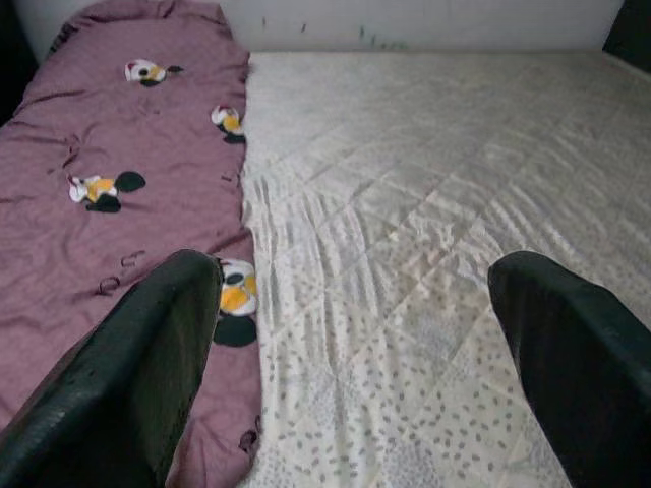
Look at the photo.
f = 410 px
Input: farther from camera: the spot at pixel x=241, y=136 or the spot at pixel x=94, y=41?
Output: the spot at pixel x=94, y=41
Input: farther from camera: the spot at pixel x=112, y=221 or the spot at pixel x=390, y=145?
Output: the spot at pixel x=390, y=145
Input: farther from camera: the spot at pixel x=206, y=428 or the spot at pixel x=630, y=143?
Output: the spot at pixel x=630, y=143
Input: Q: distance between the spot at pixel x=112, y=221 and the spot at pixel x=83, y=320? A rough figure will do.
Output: 7 inches
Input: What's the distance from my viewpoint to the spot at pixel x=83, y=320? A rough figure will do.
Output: 19 inches
